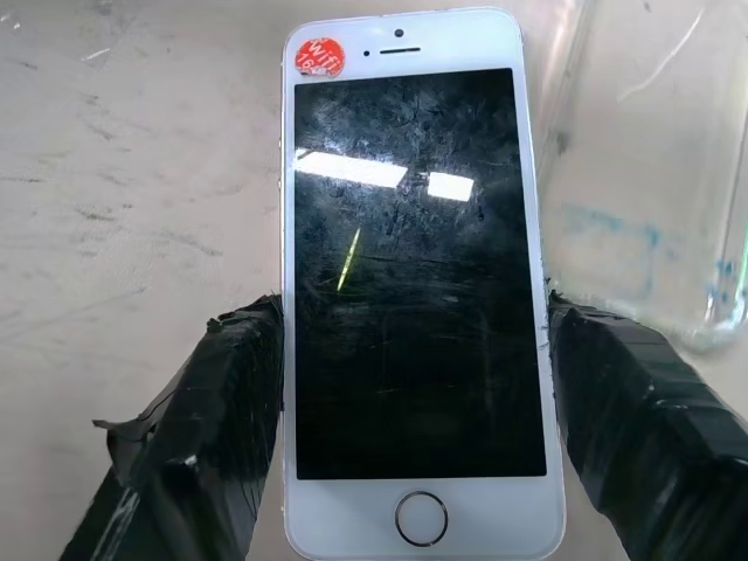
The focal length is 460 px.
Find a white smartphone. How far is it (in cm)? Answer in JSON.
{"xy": [424, 450], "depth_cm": 9.1}
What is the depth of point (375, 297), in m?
0.10
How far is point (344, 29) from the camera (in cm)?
10.8
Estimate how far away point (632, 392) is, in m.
0.07
